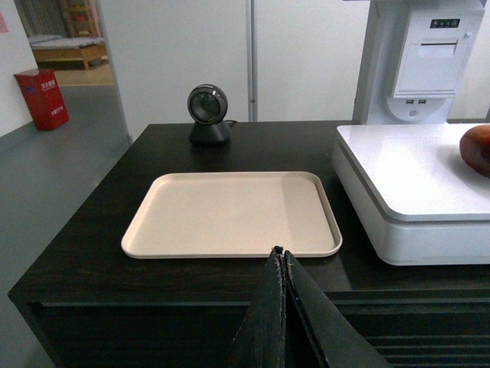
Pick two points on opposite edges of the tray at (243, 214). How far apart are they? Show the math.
Physical size: about 30.3 cm
Edge pixels: (134, 216), (332, 213)
Apparent size = sqrt((332 - 134)^2 + (216 - 213)^2) = 198 px
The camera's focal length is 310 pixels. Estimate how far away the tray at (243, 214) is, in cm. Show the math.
Distance from the camera = focal length * physical size / apparent size = 310 * 30.3 / 198 = 47.4 cm
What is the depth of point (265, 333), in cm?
6.6
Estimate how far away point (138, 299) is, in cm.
37.4
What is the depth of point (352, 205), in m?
0.506
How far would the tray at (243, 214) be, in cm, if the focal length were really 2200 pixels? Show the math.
Distance from the camera = focal length * physical size / apparent size = 2200 * 30.3 / 198 = 336.7 cm
